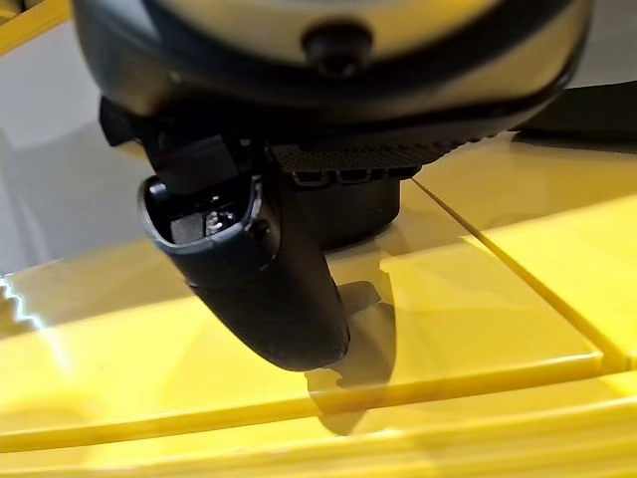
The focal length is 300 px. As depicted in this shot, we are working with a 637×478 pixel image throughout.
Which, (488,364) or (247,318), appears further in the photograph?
(488,364)

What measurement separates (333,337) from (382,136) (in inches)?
1.92

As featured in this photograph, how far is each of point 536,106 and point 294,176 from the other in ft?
0.199

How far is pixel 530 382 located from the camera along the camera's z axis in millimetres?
88

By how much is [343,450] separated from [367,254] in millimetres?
95

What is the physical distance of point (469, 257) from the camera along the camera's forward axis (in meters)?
0.136

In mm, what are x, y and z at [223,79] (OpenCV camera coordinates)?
(-14, -26, 47)

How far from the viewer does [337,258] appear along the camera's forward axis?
167 mm

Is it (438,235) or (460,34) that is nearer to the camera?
(460,34)

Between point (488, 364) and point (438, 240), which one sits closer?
point (488, 364)

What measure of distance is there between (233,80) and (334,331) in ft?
0.194

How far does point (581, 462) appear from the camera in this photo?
71 mm

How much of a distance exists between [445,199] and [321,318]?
0.541ft

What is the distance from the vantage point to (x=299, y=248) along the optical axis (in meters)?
0.064

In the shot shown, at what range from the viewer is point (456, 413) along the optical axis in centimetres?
8.3

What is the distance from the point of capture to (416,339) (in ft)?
0.336

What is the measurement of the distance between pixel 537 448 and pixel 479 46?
91 millimetres

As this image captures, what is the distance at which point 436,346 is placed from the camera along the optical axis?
0.099 m

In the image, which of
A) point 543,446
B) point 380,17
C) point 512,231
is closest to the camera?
point 380,17

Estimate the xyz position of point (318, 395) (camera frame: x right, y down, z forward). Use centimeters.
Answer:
(0.1, 4.7, 9.6)

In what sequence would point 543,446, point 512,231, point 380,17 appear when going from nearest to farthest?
1. point 380,17
2. point 543,446
3. point 512,231

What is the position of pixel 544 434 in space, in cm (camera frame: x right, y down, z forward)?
(5.8, 4.7, 7.5)

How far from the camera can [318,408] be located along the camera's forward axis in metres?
0.096
